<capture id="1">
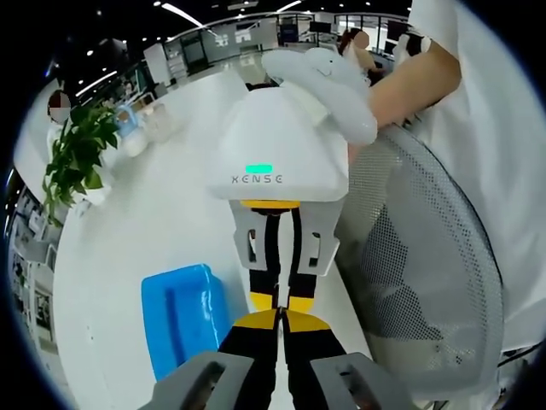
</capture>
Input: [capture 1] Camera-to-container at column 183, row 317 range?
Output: It's roughly 21.3 centimetres from the lens.
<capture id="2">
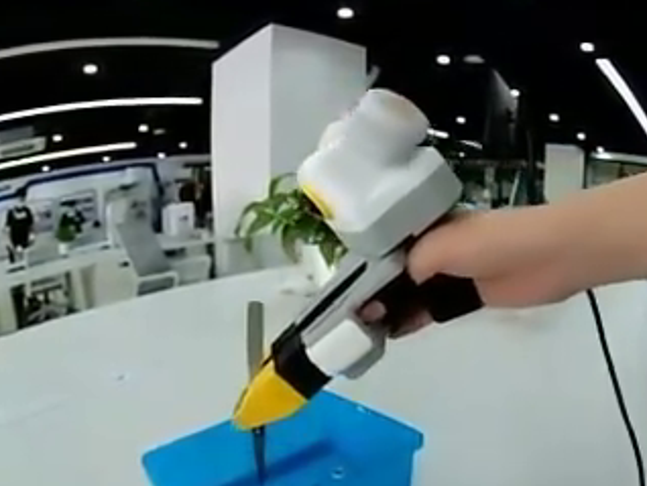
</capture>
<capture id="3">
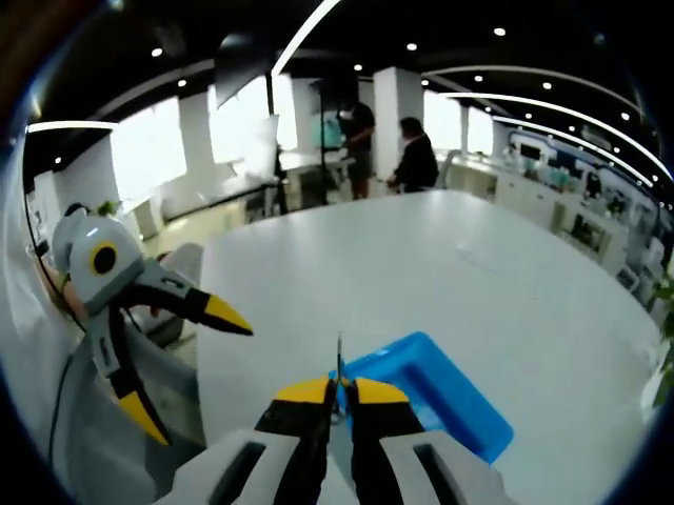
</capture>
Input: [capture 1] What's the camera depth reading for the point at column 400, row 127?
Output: Maybe 16.5 centimetres.
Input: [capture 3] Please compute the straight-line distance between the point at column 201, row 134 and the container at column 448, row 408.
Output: Roughly 441.4 centimetres.
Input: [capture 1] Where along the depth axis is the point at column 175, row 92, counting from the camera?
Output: The camera is 86.8 centimetres from the point at column 175, row 92.
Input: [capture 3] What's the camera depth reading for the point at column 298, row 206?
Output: It's about 254.3 centimetres away.
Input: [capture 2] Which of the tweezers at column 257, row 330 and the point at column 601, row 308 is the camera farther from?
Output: It would be the point at column 601, row 308.
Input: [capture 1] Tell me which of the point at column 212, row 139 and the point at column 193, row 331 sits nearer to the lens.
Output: the point at column 193, row 331
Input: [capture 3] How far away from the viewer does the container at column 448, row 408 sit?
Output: Approximately 19.4 centimetres.
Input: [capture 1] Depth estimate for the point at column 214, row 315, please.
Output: Close to 17.8 centimetres.
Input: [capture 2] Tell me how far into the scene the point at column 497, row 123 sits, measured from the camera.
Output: I'd estimate 172.8 centimetres.
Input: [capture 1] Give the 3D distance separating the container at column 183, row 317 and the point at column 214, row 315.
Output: It comes to 8.5 centimetres.
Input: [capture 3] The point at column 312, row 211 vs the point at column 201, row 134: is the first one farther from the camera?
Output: Nope.
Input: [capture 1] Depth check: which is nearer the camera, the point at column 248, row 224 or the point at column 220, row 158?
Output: It's the point at column 220, row 158.
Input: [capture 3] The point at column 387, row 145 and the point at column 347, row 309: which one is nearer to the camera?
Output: The point at column 347, row 309 sits closer.
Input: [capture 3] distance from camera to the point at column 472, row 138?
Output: Maybe 381.4 centimetres.
